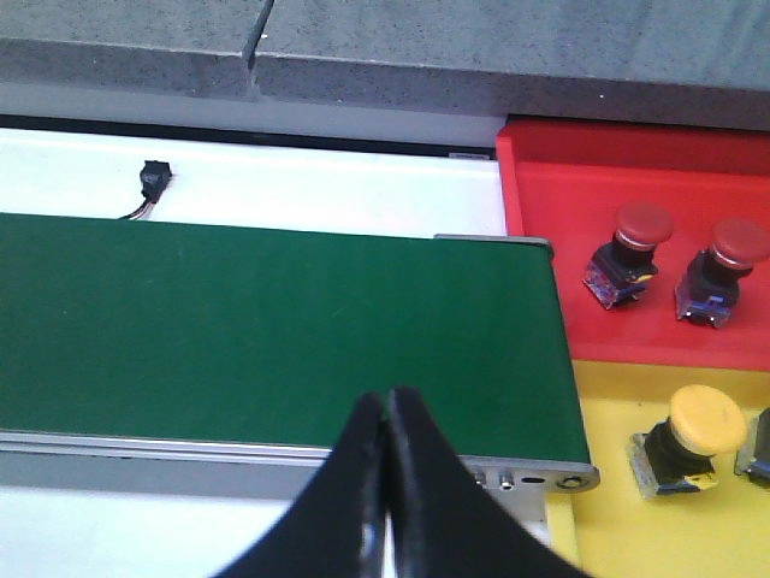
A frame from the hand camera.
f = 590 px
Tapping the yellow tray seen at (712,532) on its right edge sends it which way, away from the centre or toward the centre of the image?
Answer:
toward the centre
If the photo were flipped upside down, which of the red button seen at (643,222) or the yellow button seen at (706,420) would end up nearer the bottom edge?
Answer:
the red button
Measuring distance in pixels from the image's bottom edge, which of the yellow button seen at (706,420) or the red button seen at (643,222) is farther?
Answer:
the red button
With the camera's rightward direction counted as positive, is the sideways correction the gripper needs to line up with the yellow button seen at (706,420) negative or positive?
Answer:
positive
